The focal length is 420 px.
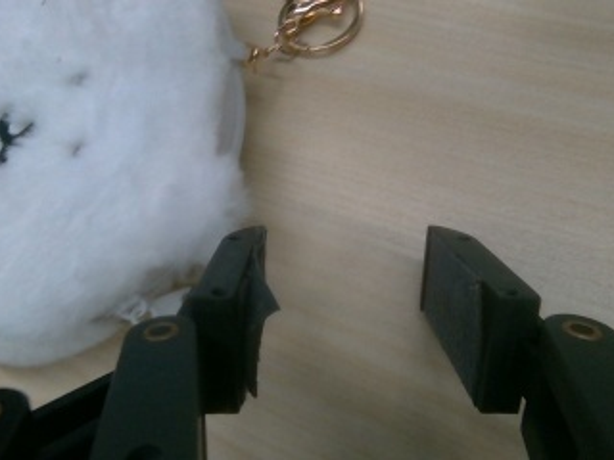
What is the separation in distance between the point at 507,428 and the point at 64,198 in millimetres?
135

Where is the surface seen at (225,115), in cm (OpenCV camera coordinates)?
(-2.5, -3.5, 12.6)

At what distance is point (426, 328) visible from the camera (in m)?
0.11

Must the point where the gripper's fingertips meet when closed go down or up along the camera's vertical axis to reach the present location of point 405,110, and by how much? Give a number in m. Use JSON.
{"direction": "up", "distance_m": 0.045}

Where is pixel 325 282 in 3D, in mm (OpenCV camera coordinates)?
(5, 15, 119)

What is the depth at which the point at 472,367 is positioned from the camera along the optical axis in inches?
2.85

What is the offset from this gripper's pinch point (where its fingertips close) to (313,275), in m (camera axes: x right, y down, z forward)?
(-0.007, 0.004, 0.008)

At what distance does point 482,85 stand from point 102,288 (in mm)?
126

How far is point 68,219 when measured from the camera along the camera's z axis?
0.394ft

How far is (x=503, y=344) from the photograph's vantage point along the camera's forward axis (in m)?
0.07

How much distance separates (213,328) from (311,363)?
0.165 ft

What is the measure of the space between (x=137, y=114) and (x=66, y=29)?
4.4cm

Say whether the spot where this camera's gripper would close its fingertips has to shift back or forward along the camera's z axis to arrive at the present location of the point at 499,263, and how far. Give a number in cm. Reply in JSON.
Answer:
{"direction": "back", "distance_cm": 3.5}

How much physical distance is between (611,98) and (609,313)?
60 mm

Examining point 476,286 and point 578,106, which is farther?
point 578,106

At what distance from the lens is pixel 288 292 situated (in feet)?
0.40

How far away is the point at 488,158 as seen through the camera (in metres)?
0.12

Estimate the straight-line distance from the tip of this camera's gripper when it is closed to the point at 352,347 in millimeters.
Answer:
24

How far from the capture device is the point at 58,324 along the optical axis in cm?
12.1

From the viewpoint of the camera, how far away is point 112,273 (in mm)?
117

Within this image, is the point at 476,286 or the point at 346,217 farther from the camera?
the point at 346,217

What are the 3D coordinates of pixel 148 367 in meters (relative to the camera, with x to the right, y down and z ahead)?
(-0.022, 0.019, 0.058)

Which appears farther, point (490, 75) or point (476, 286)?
point (490, 75)

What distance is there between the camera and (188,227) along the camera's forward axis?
4.62 inches

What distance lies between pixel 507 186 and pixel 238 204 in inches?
2.98
